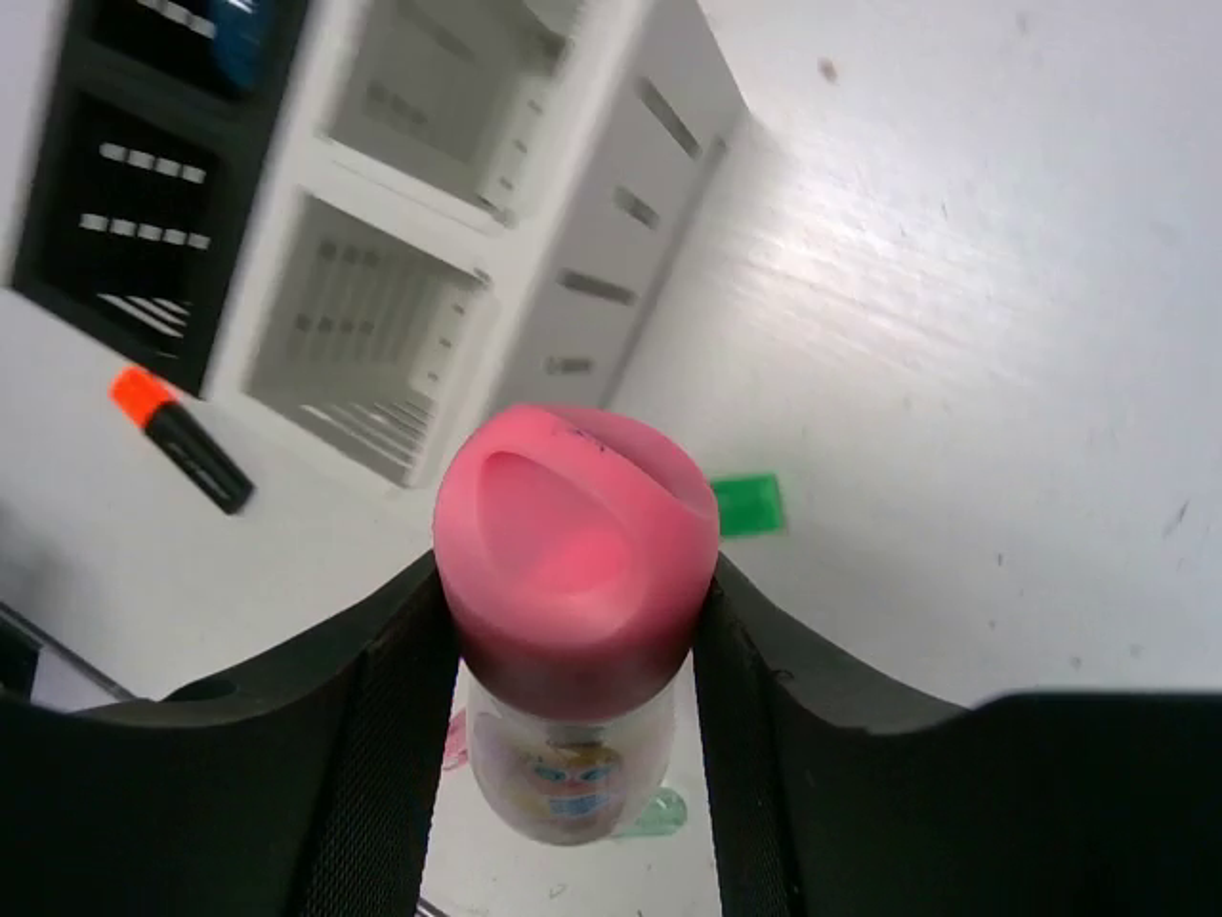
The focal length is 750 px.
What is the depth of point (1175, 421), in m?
0.286
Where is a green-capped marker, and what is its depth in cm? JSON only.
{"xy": [749, 501], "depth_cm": 32.9}
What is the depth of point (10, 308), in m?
0.477
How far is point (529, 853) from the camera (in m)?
0.406
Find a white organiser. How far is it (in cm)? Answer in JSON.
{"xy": [489, 167], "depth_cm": 33.7}
